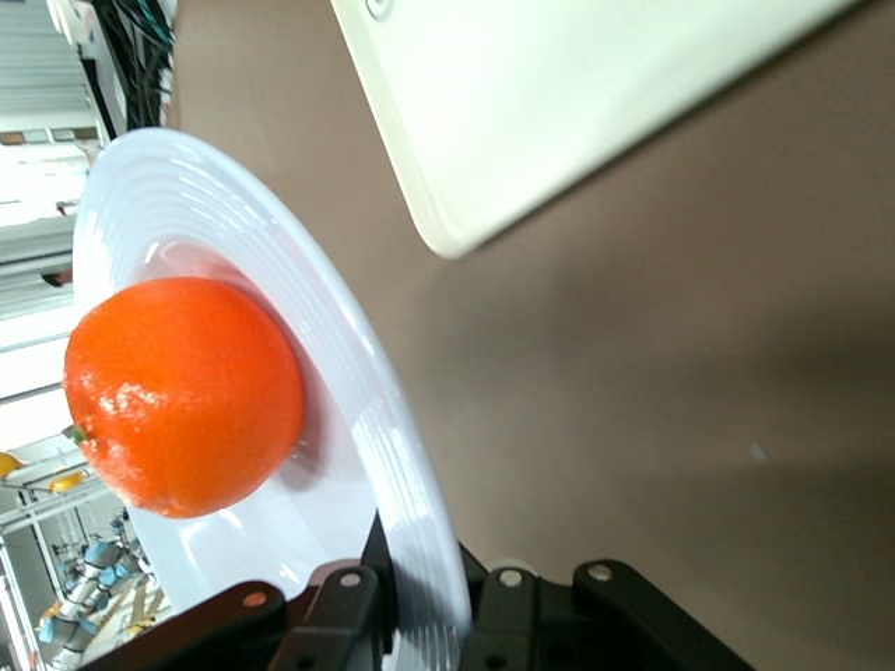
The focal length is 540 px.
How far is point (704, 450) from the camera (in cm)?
23.9
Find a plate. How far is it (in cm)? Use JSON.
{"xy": [169, 206], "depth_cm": 14.3}
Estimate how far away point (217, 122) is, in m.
0.675
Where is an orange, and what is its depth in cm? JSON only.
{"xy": [182, 380], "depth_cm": 13.8}
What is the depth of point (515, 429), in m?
0.351
